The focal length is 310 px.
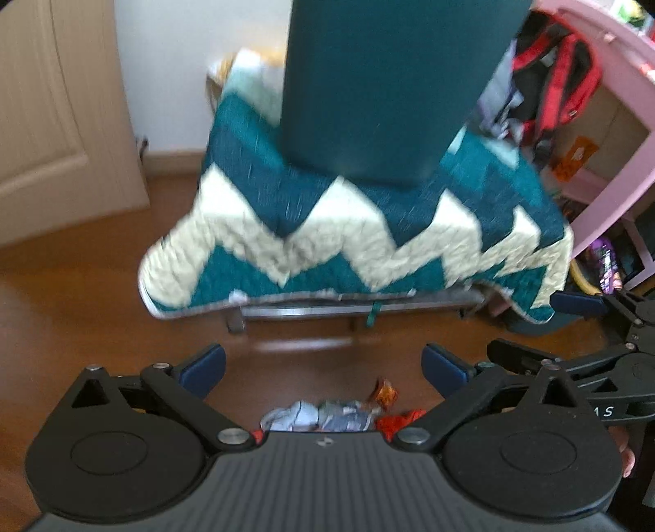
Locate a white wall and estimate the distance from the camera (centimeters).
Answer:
(184,61), 53.6 centimeters

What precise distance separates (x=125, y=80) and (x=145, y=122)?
145 mm

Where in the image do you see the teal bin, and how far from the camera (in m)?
(389, 90), 0.241 m

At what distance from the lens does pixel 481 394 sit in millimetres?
74

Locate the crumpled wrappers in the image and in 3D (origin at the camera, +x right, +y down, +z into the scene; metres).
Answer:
(328, 415), at (0.006, 0.263, 0.525)

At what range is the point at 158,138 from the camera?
2.326ft

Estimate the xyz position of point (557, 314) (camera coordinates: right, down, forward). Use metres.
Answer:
(0.547, 0.097, 0.567)

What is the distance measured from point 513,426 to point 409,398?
2.082 ft

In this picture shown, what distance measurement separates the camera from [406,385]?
0.638m

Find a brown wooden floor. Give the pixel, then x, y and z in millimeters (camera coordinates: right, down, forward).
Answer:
[74, 287], at (-625, 35, 578)

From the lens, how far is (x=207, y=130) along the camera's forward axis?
729 mm

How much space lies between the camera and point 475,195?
39.6 centimetres

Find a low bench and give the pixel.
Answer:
(356, 305)

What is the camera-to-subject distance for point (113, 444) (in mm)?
47

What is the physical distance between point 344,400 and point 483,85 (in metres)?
0.592

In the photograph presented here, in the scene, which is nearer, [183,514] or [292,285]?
[183,514]

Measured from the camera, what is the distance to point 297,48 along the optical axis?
0.732 ft

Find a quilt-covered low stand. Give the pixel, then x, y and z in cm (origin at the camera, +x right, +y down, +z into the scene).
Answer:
[369, 229], at (5.0, -4.9, 34.3)

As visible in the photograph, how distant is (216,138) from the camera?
355mm

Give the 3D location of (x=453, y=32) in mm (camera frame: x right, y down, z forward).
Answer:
(106, -198, 178)

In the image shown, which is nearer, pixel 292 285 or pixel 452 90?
pixel 452 90

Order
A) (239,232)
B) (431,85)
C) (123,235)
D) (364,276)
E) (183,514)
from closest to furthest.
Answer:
(183,514)
(431,85)
(239,232)
(364,276)
(123,235)

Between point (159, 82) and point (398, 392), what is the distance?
0.923 m
